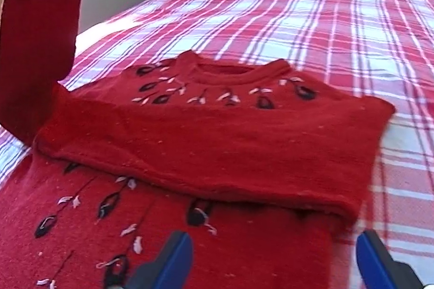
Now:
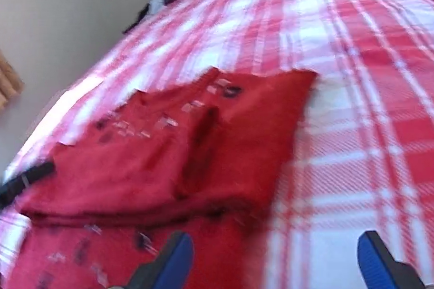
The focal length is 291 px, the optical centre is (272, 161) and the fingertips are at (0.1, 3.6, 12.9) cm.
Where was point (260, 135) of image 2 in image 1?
[354, 152]
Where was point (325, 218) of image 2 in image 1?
[402, 243]
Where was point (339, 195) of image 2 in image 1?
[413, 227]
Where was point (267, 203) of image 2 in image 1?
[355, 218]
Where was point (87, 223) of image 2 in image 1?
[119, 174]
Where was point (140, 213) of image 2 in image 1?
[195, 185]
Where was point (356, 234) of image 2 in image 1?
[426, 262]
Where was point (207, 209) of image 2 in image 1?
[295, 206]
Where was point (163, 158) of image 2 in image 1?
[232, 135]
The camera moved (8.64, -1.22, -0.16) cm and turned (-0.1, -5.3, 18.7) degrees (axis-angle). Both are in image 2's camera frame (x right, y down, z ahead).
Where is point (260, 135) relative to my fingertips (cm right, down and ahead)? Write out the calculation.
Match in image 1: (354, 152)
Lens distortion: small
With the camera's turn undone = (354, 152) rotated by (0.1, 5.3, -18.7) degrees = (376, 120)
Shift in x = 376 - 260 = 116 px
Pixels from centre = 376 - 272 = 104 px
Depth = (focal length · move right - pixels from centre · move ahead) / shift = (291 · 8.64 - 104 · (-0.16)) / 116 = (2514.24 - (-16.64)) / 116 = 2530.88 / 116 = 21.8 cm
Right of the camera = (x - centre x) · depth / focal length = (260 - 272) · 21.8 / 291 = -0.9 cm
Down from the camera = (y - centre y) · depth / focal length = (135 - 161) · 21.8 / 291 = -1.9 cm
From the fingertips = (right, down, depth) - fingertips = (-0.9, -1.9, 21.8) - (0.1, 3.6, 12.9) = (-1.0, -5.5, 8.9) cm
If I closed now, would that point be between the fingertips? no
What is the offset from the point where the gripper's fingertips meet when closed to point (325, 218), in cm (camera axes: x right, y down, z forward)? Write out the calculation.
Match in image 1: (402, 243)
Lens distortion: too large to triangulate
Depth by eye ≈ 17.1 cm
Right of the camera = (x - centre x) · depth / focal length = (325 - 272) · 17.1 / 291 = 3.1 cm
Down from the camera = (y - centre y) · depth / focal length = (218 - 161) · 17.1 / 291 = 3.3 cm
From the fingertips = (right, down, depth) - fingertips = (3.1, 3.3, 17.1) - (0.1, 3.6, 12.9) = (3.0, -0.3, 4.2) cm
If I closed now, would that point be between the fingertips? no
